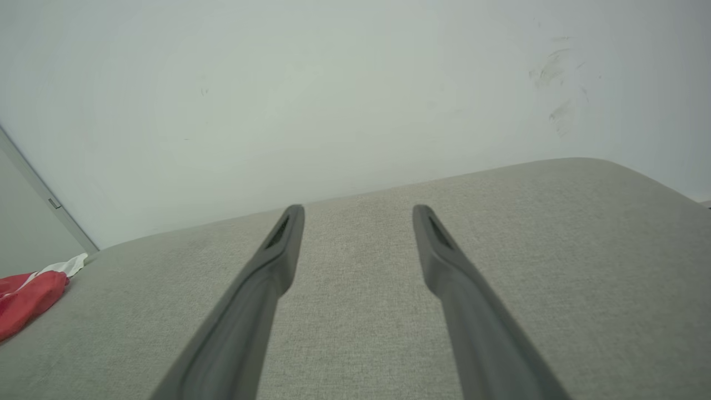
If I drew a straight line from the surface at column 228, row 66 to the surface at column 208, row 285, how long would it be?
~18.8 inches
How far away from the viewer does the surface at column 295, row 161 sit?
~26.6 inches
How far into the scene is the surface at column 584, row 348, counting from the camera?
~7.3 inches
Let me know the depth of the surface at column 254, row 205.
~29.5 inches
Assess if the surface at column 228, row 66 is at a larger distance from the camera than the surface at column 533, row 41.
yes
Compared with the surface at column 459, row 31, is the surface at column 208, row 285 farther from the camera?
no
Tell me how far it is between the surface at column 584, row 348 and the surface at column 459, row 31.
~21.4 inches
